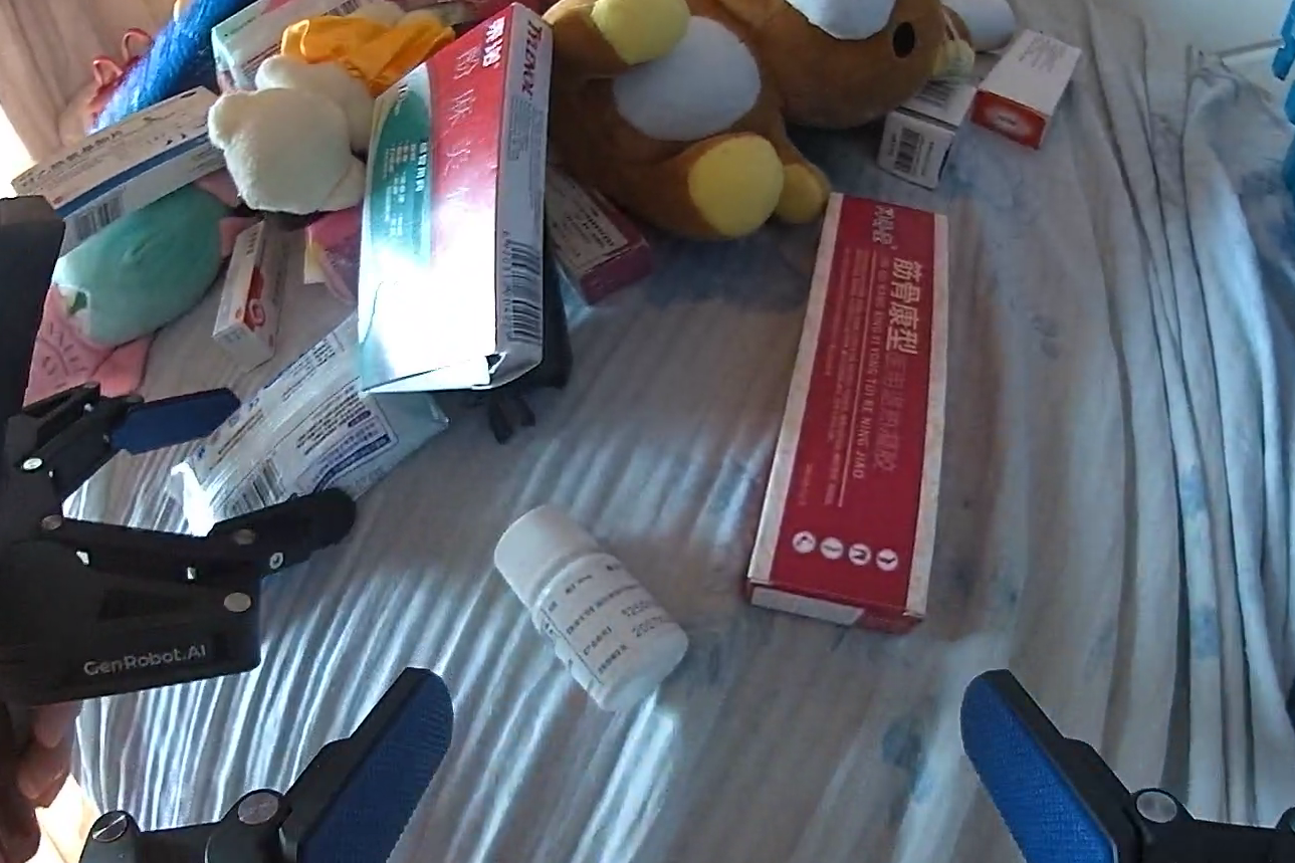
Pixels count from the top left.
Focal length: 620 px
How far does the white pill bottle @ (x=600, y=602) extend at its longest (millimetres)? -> Roughly 54 millimetres.
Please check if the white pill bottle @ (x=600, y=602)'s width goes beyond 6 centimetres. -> no
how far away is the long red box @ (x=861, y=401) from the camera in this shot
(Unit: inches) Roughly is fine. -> 6 inches, roughly.
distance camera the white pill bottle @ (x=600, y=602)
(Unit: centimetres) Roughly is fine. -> Its depth is about 14 centimetres.
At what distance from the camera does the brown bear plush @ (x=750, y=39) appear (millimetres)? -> Roughly 166 millimetres.
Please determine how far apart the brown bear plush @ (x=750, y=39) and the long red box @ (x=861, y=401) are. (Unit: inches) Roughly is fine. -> Around 5 inches, point to point.
